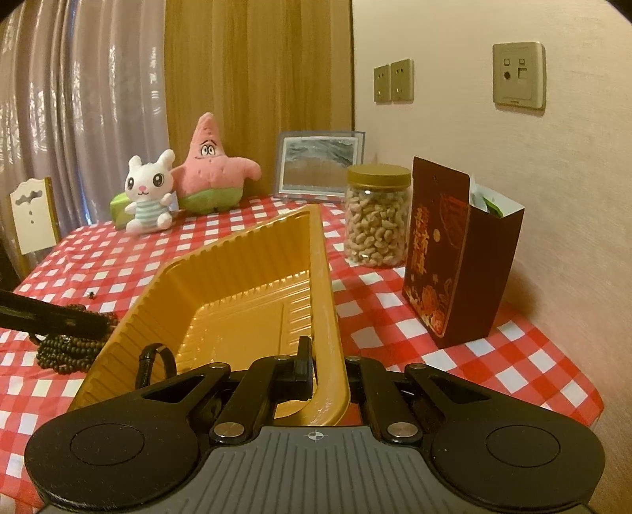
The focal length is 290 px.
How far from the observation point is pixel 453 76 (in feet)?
1.096

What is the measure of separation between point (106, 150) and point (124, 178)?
209mm

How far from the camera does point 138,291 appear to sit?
38.2 centimetres

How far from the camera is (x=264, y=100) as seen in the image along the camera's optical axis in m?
0.653

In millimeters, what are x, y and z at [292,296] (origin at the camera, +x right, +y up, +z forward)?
(-21, -21, 268)

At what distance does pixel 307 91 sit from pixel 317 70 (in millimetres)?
68

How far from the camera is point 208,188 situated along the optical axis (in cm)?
61.0

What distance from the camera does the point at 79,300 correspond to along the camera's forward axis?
1.174ft

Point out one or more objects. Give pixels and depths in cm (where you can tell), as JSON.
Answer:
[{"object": "black ring-shaped bracelet", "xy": [156, 366]}, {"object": "dark red box", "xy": [454, 249], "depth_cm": 22.6}, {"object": "yellow plastic tray", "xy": [237, 277], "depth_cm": 30.8}, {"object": "white bunny toy", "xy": [150, 190], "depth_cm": 54.1}, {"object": "pink starfish plush", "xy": [213, 166], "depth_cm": 60.4}]

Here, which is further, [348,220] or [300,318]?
[348,220]

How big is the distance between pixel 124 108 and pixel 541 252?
1.769 meters

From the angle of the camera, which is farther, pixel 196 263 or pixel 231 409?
pixel 196 263

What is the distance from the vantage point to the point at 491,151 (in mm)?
312

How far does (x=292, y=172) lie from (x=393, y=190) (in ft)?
1.238

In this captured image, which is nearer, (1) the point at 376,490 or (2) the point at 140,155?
(1) the point at 376,490

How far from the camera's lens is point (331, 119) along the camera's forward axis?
72.0cm

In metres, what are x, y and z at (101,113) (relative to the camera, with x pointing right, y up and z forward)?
(-1.165, 0.872, 1.112)

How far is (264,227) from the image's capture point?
0.950 ft
